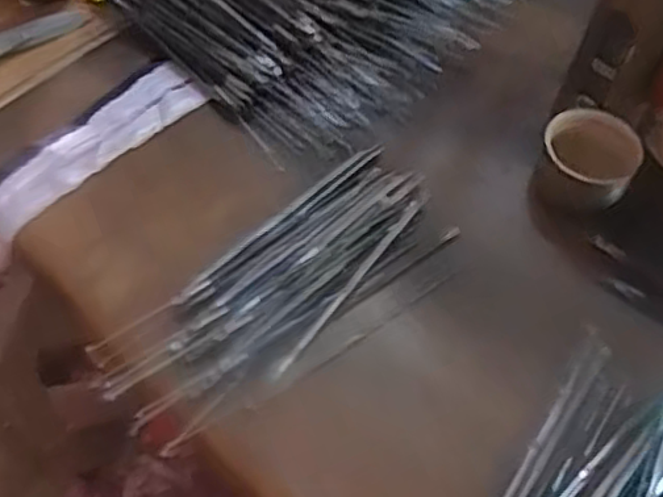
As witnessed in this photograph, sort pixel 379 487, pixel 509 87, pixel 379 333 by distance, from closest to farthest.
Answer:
pixel 379 487, pixel 379 333, pixel 509 87

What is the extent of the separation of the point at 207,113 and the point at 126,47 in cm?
10.2

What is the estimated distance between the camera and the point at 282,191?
58.2 cm

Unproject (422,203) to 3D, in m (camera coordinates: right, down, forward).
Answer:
(0.064, -0.032, 0.575)

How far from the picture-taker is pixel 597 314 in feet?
1.785

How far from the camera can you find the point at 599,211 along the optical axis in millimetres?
578

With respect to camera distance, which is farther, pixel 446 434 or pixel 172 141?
pixel 172 141

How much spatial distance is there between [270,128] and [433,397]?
23.9 centimetres

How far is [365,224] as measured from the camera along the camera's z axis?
1.844 ft

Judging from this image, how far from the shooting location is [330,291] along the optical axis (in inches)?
21.05

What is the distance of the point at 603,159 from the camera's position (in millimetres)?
562

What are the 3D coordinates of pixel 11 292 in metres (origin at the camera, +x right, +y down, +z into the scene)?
(-0.480, 0.066, 1.178)

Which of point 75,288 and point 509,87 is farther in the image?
point 509,87

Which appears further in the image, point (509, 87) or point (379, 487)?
point (509, 87)

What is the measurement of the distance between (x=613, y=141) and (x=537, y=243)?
85 mm

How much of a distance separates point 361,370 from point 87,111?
0.958 ft

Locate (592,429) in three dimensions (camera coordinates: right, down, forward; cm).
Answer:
(15.4, 10.7, 49.2)

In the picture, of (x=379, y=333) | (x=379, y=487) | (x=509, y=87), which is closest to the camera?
(x=379, y=487)

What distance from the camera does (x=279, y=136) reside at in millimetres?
611

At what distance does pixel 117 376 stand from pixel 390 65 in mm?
311

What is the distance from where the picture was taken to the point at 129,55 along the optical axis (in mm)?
652

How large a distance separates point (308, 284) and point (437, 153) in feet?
0.499

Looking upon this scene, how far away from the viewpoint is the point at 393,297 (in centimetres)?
54.1
